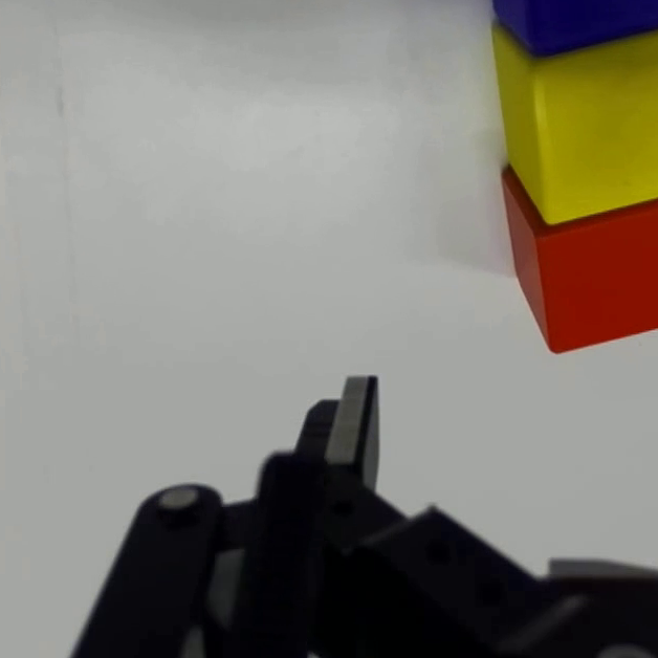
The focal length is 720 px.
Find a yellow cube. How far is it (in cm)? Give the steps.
Pixel: (606, 101)
Opposite edges: (601, 44), (605, 211)
Size in pixels = √((605 - 601)² + (211 - 44)²) = 167 px
Actual size ≈ 4.8 cm
Depth = focal length · actual size / size in pixels = 720 · 4.8 / 167 = 20.7 cm
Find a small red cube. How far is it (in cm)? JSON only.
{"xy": [606, 263], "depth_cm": 22.8}
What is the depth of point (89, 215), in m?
0.25
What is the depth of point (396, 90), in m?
0.24
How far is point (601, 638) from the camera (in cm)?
7.4
